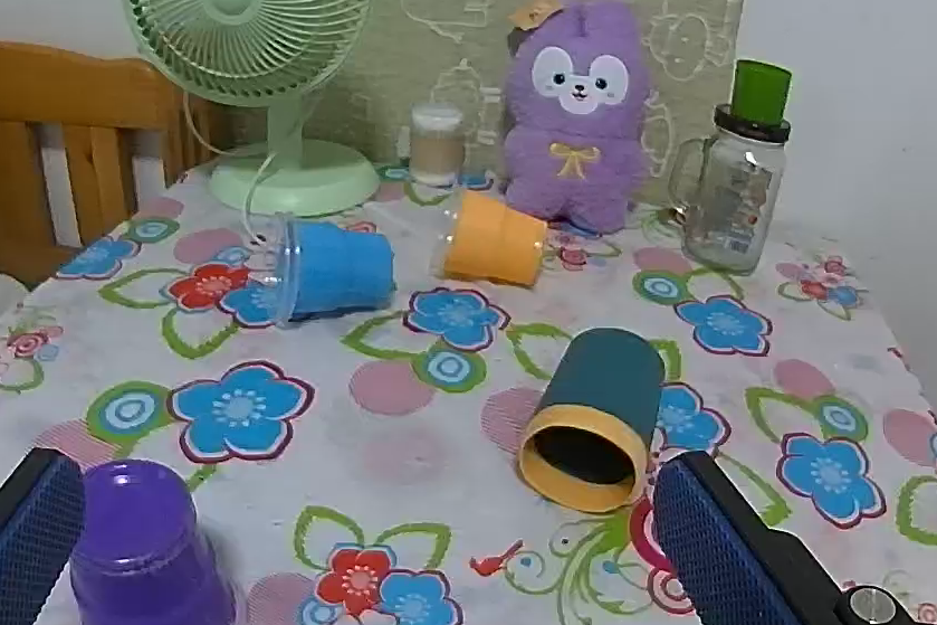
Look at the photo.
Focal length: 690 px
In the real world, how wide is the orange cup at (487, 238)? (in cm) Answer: 8.0 cm
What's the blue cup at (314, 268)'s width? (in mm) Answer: 63 mm
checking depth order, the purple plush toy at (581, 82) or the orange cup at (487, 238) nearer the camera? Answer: the orange cup
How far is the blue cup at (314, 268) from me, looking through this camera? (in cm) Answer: 45.9 cm
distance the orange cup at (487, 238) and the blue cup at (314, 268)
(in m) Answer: 0.139 m
